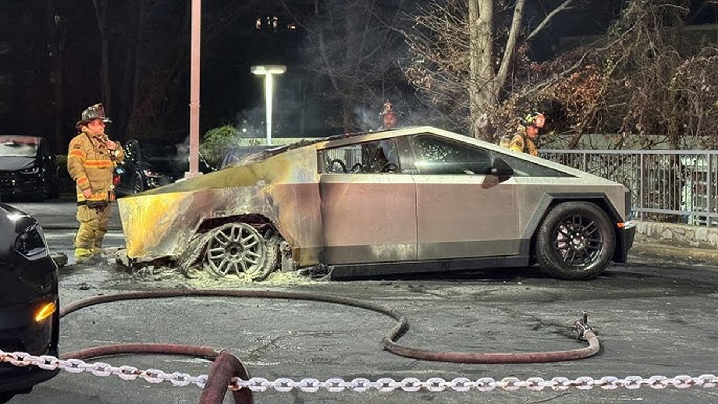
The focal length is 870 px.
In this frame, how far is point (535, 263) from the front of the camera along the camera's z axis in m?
8.57

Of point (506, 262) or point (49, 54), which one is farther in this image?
point (49, 54)

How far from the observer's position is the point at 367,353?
5.57 metres

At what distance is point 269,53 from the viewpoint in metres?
37.6

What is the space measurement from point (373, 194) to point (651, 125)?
7.85m

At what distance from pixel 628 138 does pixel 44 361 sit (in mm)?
12344

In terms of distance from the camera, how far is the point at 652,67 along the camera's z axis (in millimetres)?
13992

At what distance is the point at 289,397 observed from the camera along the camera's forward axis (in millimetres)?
4617

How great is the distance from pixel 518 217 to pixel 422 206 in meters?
0.97

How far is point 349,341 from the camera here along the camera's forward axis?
19.4ft

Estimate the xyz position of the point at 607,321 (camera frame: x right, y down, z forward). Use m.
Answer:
(1.87, 0.90, 6.56)

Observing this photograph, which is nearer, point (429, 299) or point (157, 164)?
point (429, 299)

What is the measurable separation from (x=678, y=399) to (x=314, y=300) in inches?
133

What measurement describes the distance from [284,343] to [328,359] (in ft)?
1.63

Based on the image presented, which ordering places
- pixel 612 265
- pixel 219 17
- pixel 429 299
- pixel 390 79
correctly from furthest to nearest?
pixel 219 17 > pixel 390 79 > pixel 612 265 > pixel 429 299

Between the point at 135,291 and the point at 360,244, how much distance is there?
2.03 meters

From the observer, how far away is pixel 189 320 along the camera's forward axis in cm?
654

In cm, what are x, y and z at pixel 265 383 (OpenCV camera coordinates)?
(-35, 68, 327)

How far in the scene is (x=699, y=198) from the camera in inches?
461

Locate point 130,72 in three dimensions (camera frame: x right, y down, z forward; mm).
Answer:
(-9276, -5280, 35531)

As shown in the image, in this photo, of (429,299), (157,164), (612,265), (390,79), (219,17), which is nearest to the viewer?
(429,299)

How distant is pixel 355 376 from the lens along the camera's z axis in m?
5.00

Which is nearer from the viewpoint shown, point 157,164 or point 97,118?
point 97,118
